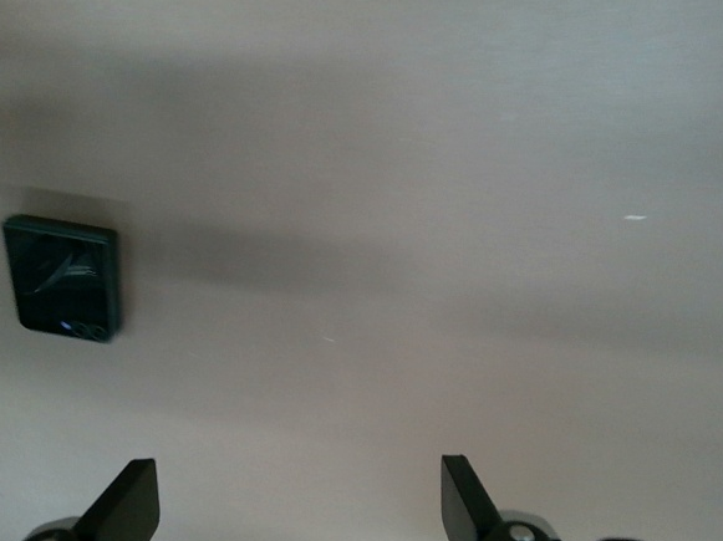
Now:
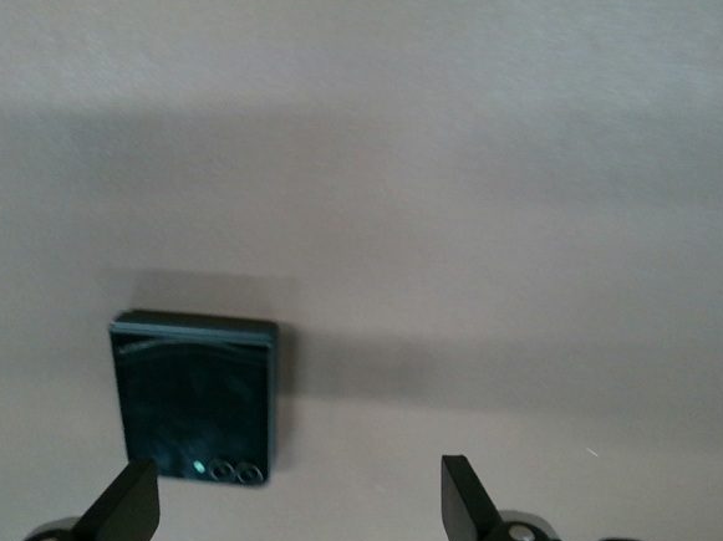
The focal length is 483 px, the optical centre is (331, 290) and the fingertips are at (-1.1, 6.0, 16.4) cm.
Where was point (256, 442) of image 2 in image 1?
[102, 311]
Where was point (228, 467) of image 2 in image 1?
[83, 326]
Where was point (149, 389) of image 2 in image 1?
[29, 268]
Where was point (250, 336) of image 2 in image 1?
[92, 236]
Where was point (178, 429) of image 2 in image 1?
[51, 298]
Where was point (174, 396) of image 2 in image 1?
[46, 274]
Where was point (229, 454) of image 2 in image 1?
[84, 318]
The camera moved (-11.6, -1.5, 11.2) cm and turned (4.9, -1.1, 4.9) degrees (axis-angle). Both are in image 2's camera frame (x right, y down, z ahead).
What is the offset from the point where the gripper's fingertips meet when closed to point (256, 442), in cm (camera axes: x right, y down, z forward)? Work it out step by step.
In image 1: (102, 311)
Lens distortion: small
Corrected for the turn = (102, 311) rotated by (-4.9, 1.1, -4.9) degrees = (116, 371)
Shift in x = 116 - 256 = -140 px
Pixels from centre = 116 - 331 = -215 px
Depth = (focal length · move right - pixels from centre · move ahead) / shift = (483 · (-11.6) - (-215) · 11.2) / (-140) = (-5602.8 - (-2408)) / (-140) = -3194.8 / (-140) = 22.8 cm
Right of the camera = (x - centre x) · depth / focal length = (256 - 331) · 22.8 / 483 = -3.5 cm
Down from the camera = (y - centre y) · depth / focal length = (442 - 290) · 22.8 / 483 = 7.2 cm
From the fingertips = (right, down, depth) - fingertips = (-3.5, 7.2, 22.8) - (-1.1, 6.0, 16.4) = (-2.4, 1.2, 6.4) cm
Between the fingers? no
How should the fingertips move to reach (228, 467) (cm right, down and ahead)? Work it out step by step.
In image 1: (83, 326)
Lens distortion: small
Corrected for the turn = (83, 326) rotated by (-4.9, 1.1, -4.9) degrees = (97, 388)
Shift in x = 97 - 228 = -131 px
Pixels from centre = 97 - 331 = -234 px
Depth = (focal length · move right - pixels from centre · move ahead) / shift = (483 · (-11.6) - (-234) · 11.2) / (-131) = (-5602.8 - (-2620.8)) / (-131) = -2982 / (-131) = 22.8 cm
Right of the camera = (x - centre x) · depth / focal length = (228 - 331) · 22.8 / 483 = -4.9 cm
Down from the camera = (y - centre y) · depth / focal length = (467 - 290) · 22.8 / 483 = 8.4 cm
From the fingertips = (right, down, depth) - fingertips = (-4.9, 8.4, 22.8) - (-1.1, 6.0, 16.4) = (-3.8, 2.4, 6.4) cm
Between the fingers? no
